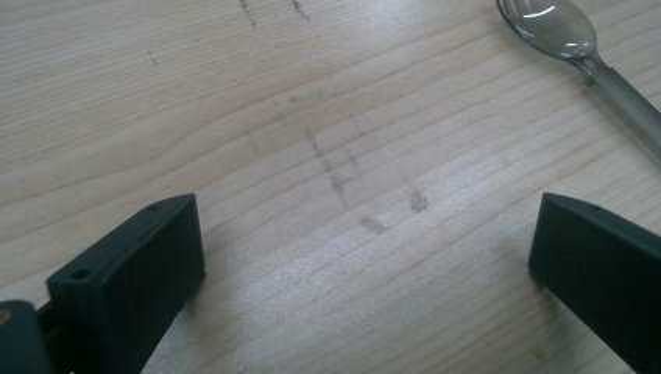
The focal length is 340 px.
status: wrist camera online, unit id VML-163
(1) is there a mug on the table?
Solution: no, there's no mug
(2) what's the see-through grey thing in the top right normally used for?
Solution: it's normally used for scooping up and eating food.
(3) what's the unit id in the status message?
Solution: the unit id is VML-163.
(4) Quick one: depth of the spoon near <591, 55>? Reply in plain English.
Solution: The range from the camera to the spoon near <591, 55> is 0.132 meters.
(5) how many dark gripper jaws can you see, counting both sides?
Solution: two jaws
